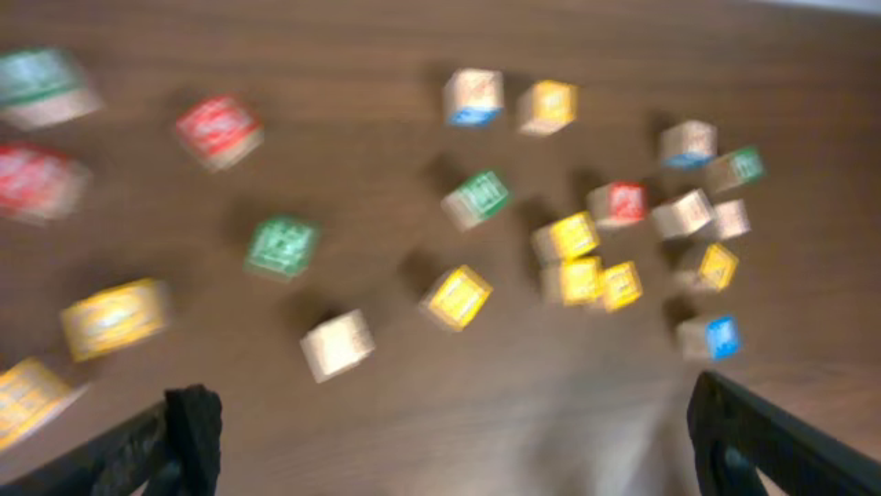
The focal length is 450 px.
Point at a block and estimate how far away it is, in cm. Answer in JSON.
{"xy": [218, 128], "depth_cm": 28.4}
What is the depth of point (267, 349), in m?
0.304
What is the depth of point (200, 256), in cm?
29.9
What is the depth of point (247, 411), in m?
0.296
